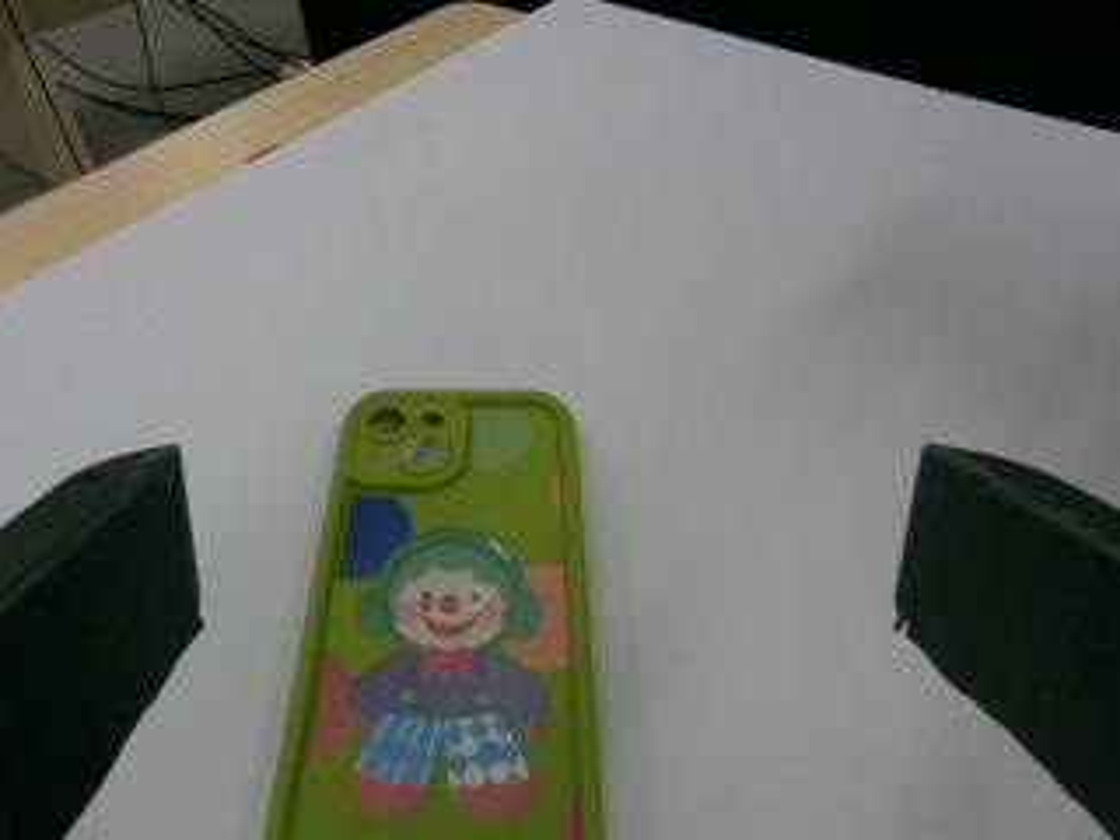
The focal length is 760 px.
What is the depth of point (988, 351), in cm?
28.5
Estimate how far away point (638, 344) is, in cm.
29.2
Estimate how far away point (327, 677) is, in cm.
19.4
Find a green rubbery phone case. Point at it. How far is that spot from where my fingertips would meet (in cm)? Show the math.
Where the fingertips would meet: pixel (550, 471), depth ≈ 11.4 cm
Green rubbery phone case: pixel (439, 750), depth ≈ 18.1 cm
Ahead = object depth - fingertip depth = 18.1 - 11.4 = 6.7 cm
Right of the fingertips ≈ -2.1 cm
Down from the fingertips ≈ 7.1 cm
Distance = sqrt(ahead^2 + right^2 + down^2) = sqrt(6.7^2 + (-2.1)^2 + 7.1^2) = 10.0 cm
